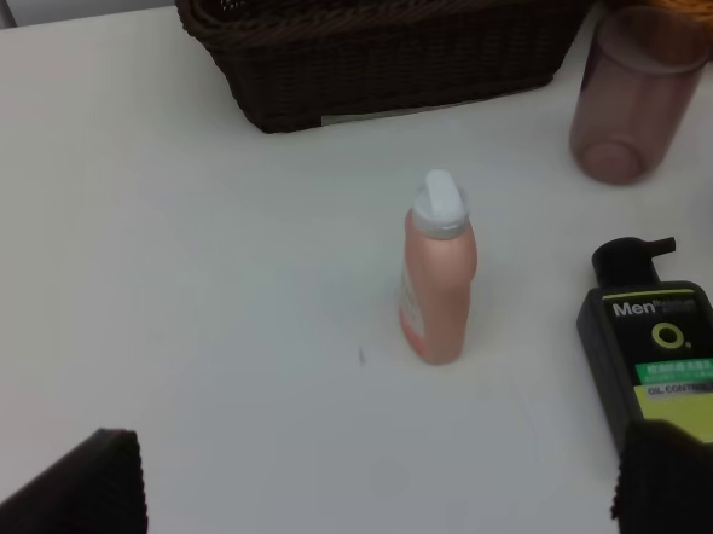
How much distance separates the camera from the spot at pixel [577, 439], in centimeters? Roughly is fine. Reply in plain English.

In this image, the depth of the spot at pixel [577, 439] is roughly 39 cm.

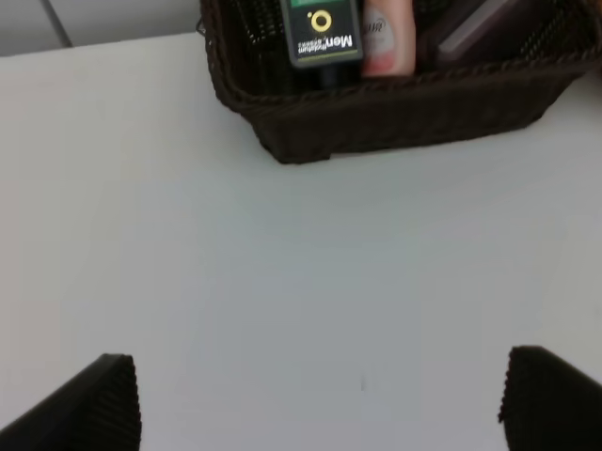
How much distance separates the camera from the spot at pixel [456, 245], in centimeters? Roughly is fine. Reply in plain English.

In this image, the depth of the spot at pixel [456, 245] is roughly 45 cm.

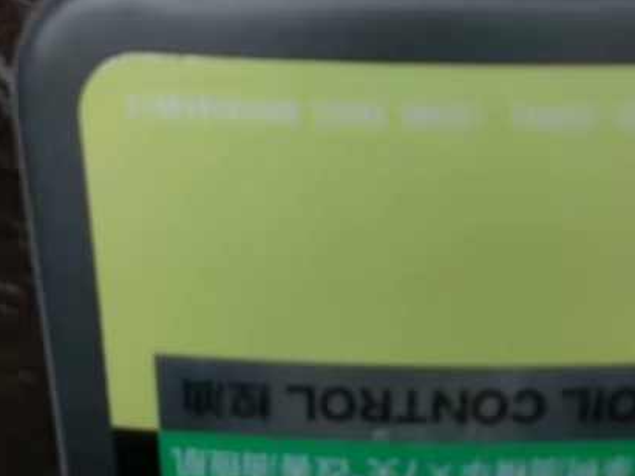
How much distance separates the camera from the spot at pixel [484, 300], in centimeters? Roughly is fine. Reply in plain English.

In this image, the depth of the spot at pixel [484, 300] is roughly 8 cm.

